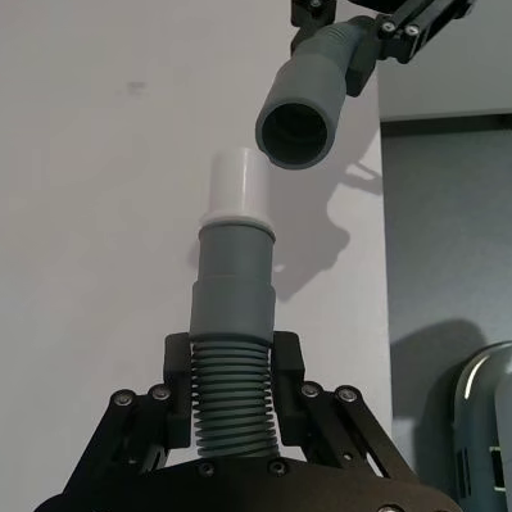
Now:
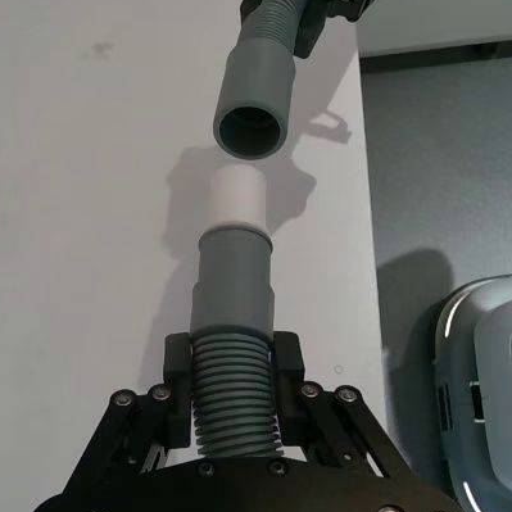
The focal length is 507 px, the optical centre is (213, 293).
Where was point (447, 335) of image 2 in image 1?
[467, 396]
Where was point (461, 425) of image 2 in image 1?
[480, 492]
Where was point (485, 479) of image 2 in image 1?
out of view
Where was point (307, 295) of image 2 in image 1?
[315, 324]
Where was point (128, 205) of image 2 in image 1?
[147, 229]
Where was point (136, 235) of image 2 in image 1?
[152, 257]
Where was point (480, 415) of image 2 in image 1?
[501, 482]
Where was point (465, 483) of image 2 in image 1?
out of view
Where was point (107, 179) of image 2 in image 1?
[129, 204]
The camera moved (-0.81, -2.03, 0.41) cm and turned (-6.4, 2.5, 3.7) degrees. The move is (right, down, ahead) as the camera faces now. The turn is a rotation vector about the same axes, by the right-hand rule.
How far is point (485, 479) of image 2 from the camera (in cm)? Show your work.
Match in image 1: out of view, so can't triangulate
Estimated depth ≈ 75.7 cm
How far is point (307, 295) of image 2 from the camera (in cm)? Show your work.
Match in image 1: (315, 324)
Lens distortion: small
Corrected for the turn = (315, 324) rotated by (6.4, -2.5, -3.7) degrees = (292, 261)
Disparity in y = 261 - 295 = -34 px
Pixels from centre = 261 - 293 = -32 px
Depth = (focal length · move down - pixels from centre · move ahead) / disparity = (507 · (-2.03) - (-32) · 0.41) / (-34) = (-1029.21 - (-13.12)) / (-34) = -1016.09 / (-34) = 29.9 cm
